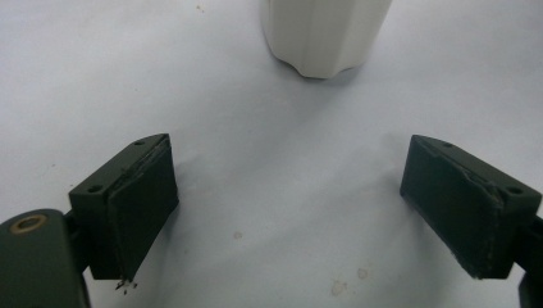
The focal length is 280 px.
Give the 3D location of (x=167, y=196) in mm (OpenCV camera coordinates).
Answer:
(-32, 13, 84)

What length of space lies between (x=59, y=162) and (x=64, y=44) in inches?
2.43

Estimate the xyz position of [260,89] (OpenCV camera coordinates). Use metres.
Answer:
(-0.005, -0.028, 0.120)

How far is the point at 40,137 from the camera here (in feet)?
0.35

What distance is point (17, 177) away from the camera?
101 millimetres

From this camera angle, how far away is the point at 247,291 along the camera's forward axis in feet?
0.29

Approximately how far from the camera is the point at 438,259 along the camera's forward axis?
0.09 m

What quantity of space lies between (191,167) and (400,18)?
4.97 inches

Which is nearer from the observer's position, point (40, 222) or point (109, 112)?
point (40, 222)

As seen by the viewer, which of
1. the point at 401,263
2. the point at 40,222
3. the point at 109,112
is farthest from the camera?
the point at 109,112

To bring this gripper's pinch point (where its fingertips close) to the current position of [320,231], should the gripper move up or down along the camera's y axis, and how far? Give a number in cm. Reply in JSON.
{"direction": "down", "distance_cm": 2.5}

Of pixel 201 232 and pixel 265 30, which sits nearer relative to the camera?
pixel 201 232

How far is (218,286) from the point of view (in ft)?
0.29

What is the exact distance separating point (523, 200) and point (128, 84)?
135 mm

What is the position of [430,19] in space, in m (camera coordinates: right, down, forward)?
(0.081, -0.068, 0.141)

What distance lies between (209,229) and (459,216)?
73mm

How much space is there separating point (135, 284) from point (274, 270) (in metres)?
0.04

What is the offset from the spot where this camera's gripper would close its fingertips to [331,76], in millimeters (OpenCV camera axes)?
(16, -35, 8)

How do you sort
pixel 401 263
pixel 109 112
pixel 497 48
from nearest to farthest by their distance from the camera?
pixel 401 263 → pixel 109 112 → pixel 497 48

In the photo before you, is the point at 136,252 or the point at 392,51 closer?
the point at 136,252

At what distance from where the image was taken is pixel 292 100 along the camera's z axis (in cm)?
11.8

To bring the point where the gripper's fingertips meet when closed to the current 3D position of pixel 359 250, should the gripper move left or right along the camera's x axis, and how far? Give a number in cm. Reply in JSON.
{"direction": "right", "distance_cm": 2.0}

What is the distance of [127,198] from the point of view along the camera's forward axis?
0.06 m

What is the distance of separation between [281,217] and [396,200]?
0.04 meters

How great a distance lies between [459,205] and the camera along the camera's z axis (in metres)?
0.07

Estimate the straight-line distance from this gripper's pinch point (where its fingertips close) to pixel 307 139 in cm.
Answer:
0.9

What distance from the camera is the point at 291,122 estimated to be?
0.11 m
